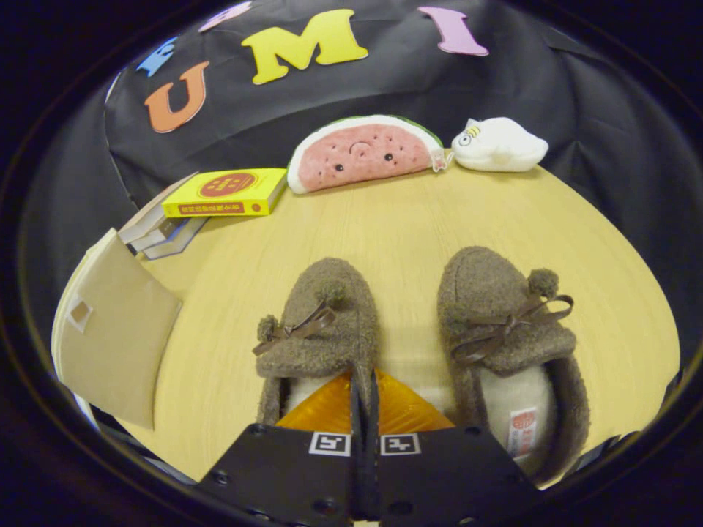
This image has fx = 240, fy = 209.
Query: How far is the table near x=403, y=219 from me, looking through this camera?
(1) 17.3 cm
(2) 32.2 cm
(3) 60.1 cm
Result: (2)
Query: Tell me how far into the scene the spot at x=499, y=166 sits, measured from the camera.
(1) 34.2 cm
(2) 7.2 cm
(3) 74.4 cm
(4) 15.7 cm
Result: (1)
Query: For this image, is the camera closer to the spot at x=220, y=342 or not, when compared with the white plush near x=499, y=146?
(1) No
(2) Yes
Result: (2)
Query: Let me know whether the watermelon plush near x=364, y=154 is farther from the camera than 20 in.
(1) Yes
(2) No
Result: (2)
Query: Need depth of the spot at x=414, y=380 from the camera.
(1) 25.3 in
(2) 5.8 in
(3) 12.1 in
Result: (2)
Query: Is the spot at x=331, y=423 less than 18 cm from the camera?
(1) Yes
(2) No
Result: (1)
